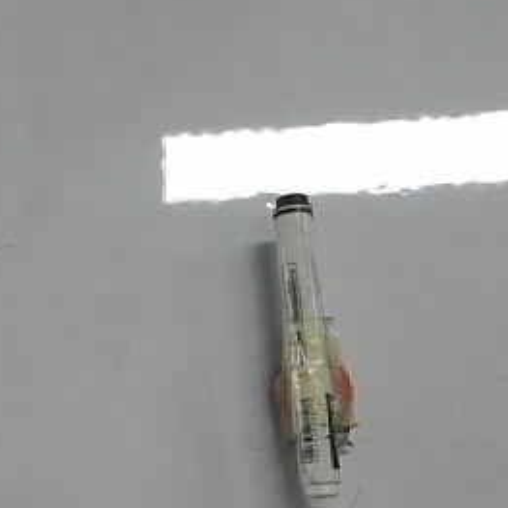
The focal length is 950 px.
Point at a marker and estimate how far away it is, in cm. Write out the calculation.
Location: (311, 383)
Edge pixels: (273, 213), (338, 496)
Apparent size = sqrt((338 - 273)^2 + (496 - 213)^2) = 290 px
Real size: about 11.2 cm
Distance from the camera = focal length * real size / apparent size = 950 * 11.2 / 290 = 36.7 cm
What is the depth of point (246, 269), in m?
0.388
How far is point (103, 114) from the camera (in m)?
0.402
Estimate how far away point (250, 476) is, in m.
0.368
